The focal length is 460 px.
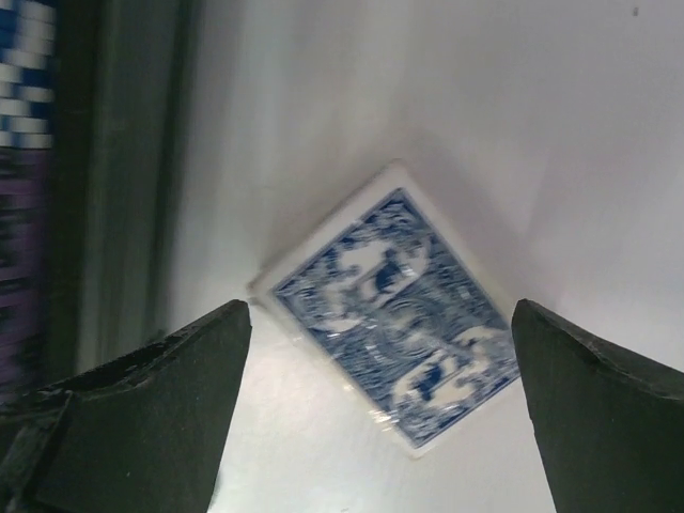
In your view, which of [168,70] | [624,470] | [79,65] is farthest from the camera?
[168,70]

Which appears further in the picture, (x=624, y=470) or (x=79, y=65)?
(x=79, y=65)

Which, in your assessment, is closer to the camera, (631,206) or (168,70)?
(168,70)

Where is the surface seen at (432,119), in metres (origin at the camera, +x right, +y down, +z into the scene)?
(0.031, -0.047, 0.155)

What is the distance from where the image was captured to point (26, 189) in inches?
4.27

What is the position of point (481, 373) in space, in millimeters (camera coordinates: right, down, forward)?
(49, 41, 159)

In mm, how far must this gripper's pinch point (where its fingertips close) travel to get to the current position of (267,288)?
38

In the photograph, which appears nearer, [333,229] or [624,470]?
[624,470]

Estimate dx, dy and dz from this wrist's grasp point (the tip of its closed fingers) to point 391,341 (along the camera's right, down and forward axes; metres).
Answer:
(0.004, 0.012, 0.008)

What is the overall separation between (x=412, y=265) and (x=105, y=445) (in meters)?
0.099

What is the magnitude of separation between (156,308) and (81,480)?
0.101 metres

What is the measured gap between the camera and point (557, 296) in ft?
0.556

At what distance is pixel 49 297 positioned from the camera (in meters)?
0.120

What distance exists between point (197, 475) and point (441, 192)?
0.113m

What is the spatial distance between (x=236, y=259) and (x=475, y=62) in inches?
4.21

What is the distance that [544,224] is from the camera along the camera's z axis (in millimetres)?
163

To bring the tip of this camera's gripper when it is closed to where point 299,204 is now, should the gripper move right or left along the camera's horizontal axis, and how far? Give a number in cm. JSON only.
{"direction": "left", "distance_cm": 2.7}

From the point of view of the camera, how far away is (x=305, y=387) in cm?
18.3

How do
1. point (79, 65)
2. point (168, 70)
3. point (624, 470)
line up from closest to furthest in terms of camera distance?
1. point (624, 470)
2. point (79, 65)
3. point (168, 70)

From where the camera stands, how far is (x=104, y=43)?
105 mm

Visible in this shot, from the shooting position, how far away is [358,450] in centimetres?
19.0

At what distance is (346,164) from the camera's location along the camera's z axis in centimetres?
16.0

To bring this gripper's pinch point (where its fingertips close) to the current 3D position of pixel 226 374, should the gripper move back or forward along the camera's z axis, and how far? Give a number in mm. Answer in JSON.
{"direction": "back", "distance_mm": 19}

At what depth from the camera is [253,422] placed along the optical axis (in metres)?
0.188

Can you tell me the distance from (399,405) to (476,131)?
3.94 inches

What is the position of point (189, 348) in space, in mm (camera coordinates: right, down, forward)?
(-34, 21, 106)
